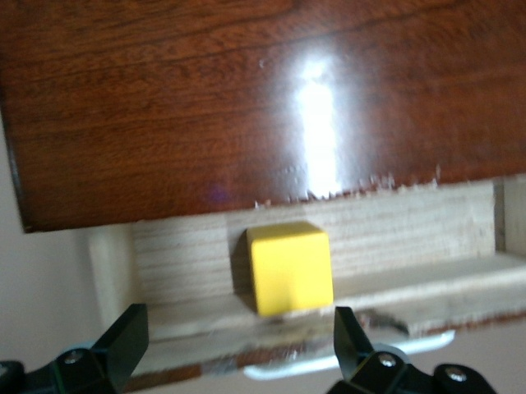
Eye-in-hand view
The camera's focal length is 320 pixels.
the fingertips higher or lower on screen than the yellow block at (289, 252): lower
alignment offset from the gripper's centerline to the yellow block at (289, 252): 2.7 cm to the right, 2.2 cm up
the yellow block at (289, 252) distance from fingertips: 5.1 cm
